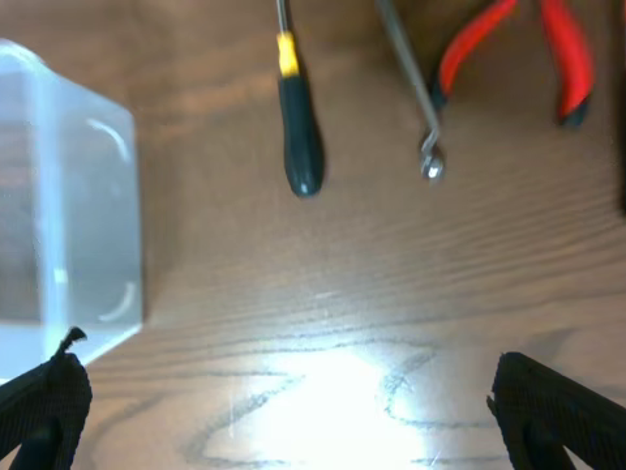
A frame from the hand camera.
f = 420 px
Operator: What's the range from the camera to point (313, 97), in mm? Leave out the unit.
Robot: 269
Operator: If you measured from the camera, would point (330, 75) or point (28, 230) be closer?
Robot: point (330, 75)
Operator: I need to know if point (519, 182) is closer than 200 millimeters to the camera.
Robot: No
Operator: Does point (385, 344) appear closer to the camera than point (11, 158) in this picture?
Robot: Yes
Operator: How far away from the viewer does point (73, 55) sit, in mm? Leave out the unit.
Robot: 298
